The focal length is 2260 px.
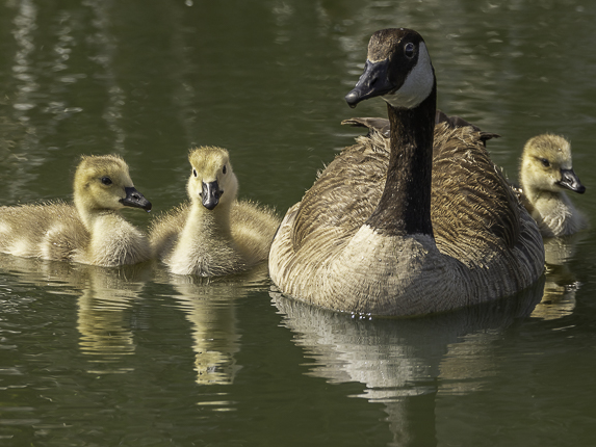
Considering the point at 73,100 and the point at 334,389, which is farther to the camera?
the point at 73,100

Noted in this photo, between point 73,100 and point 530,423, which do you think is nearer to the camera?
point 530,423

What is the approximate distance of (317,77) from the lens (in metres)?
30.1

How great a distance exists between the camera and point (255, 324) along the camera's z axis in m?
17.4

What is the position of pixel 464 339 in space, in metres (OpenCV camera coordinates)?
(1.23, 0.86, 16.70)

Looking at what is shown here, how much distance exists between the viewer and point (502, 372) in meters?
15.3

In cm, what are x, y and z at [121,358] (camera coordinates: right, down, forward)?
(-125, 95, 1595)

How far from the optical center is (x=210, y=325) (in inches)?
679

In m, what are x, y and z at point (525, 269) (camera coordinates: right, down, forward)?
(1.90, 0.39, 18.78)

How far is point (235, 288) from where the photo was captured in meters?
19.1

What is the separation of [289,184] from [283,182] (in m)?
0.17

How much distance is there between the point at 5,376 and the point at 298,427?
8.41 ft

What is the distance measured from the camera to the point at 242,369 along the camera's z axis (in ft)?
51.1

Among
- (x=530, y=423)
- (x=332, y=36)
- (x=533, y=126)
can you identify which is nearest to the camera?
(x=530, y=423)

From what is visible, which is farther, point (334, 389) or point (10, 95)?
point (10, 95)

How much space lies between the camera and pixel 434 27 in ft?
114

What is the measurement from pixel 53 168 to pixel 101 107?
3891 mm

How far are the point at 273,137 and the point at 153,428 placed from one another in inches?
485

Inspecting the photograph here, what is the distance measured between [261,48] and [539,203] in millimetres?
11511

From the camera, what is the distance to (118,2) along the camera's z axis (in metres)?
37.9

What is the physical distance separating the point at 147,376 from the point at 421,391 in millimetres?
1896

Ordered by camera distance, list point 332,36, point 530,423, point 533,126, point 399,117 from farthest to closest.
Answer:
point 332,36 > point 533,126 > point 399,117 > point 530,423

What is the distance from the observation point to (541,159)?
21.5 m
